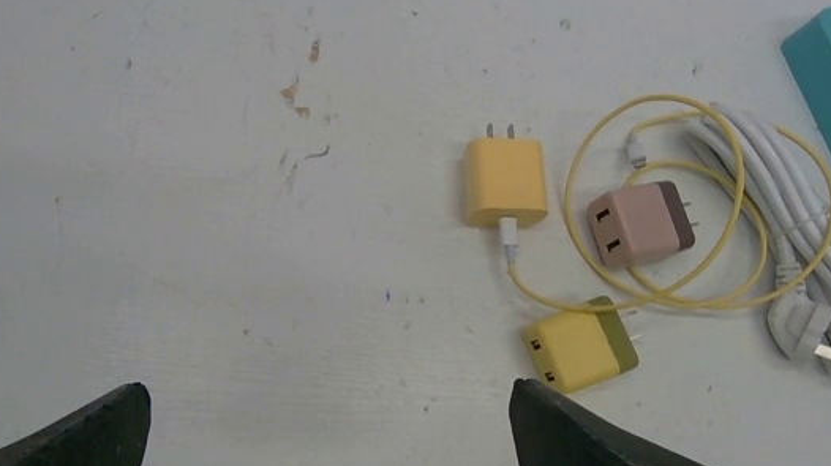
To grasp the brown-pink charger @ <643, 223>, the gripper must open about 0.050 meters.
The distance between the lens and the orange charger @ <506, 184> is 0.330 meters.
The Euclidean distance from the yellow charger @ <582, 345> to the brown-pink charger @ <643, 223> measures 0.077 meters.
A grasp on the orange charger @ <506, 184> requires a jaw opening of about 0.044 meters.
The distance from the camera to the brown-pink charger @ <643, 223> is 0.330 meters.
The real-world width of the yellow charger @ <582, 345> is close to 0.050 meters.
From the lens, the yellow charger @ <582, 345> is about 0.312 meters away.
